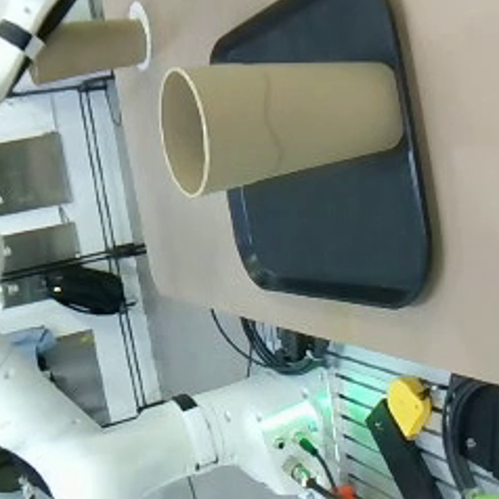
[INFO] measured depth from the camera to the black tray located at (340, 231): 64.4 centimeters
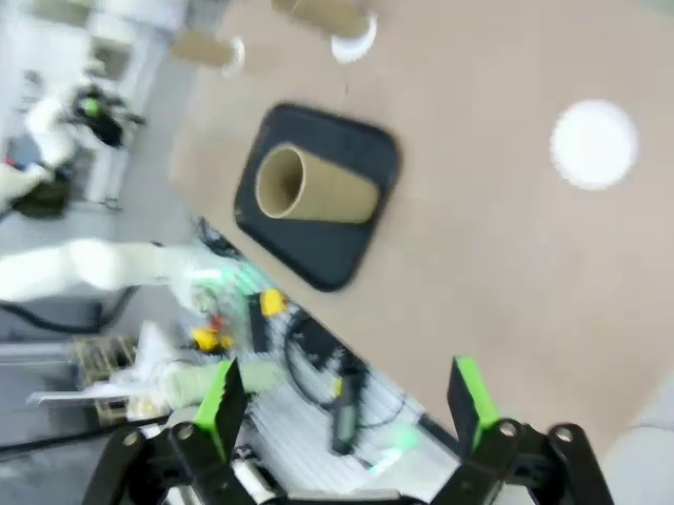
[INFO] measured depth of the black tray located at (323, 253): 60.2 centimeters
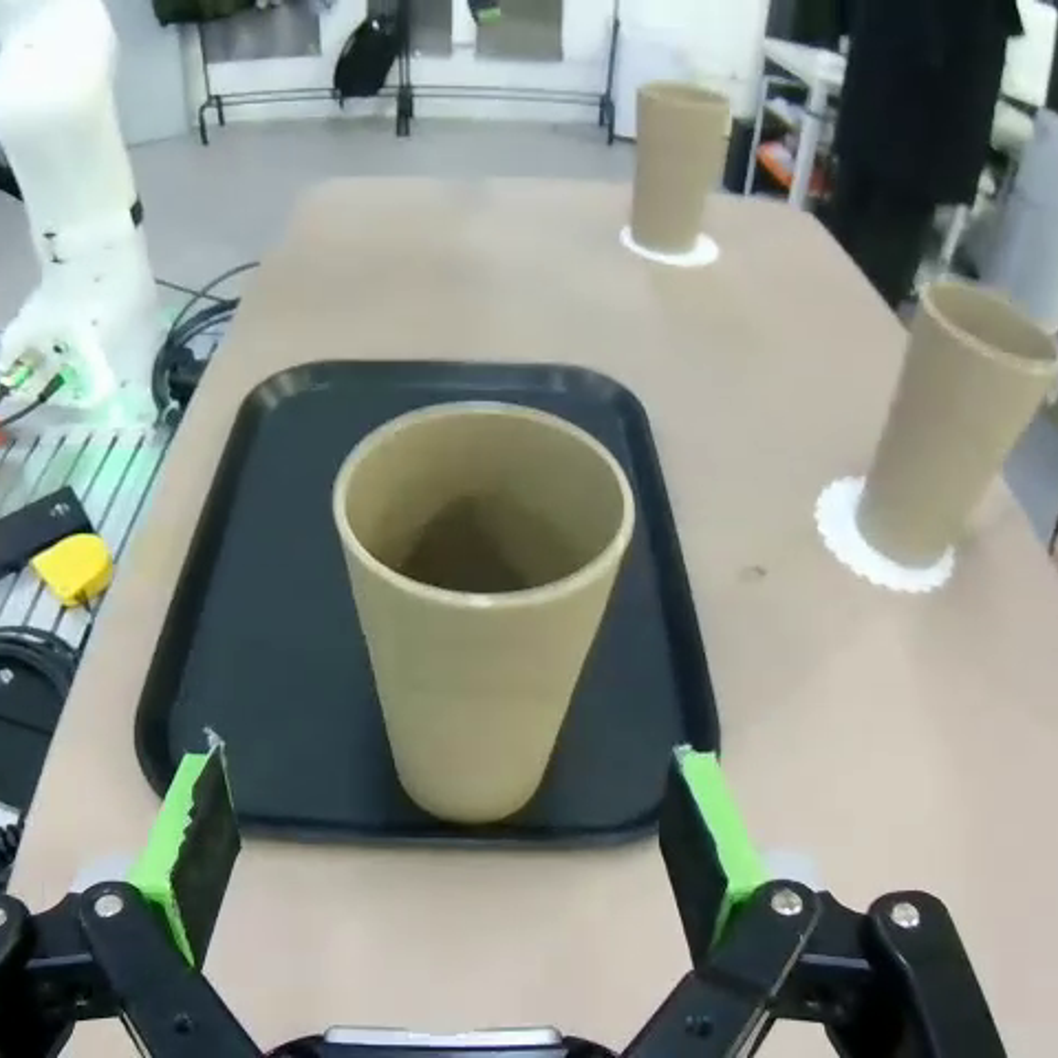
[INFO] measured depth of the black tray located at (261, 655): 38.4 centimeters
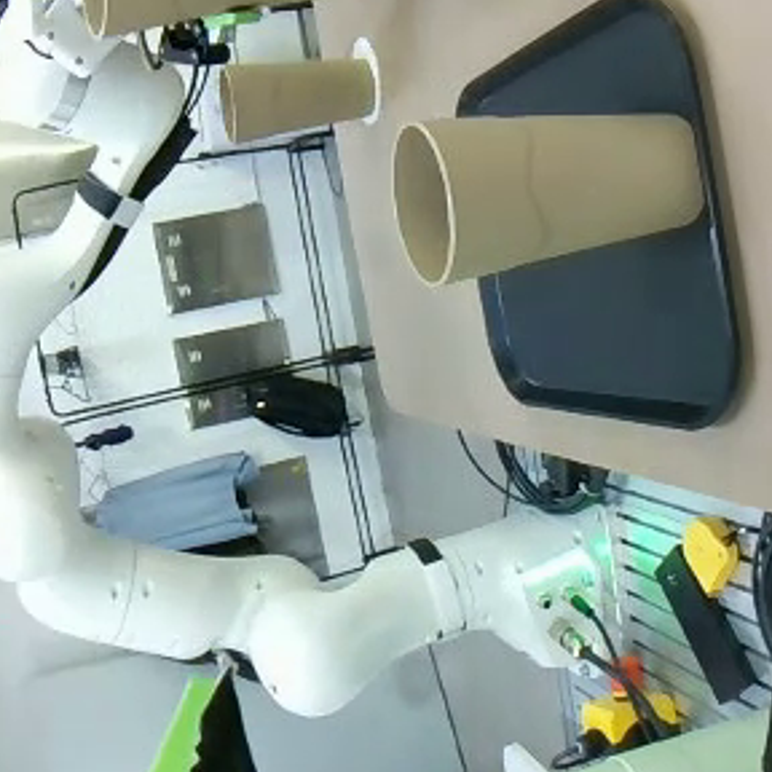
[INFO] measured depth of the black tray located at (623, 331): 64.4 centimeters
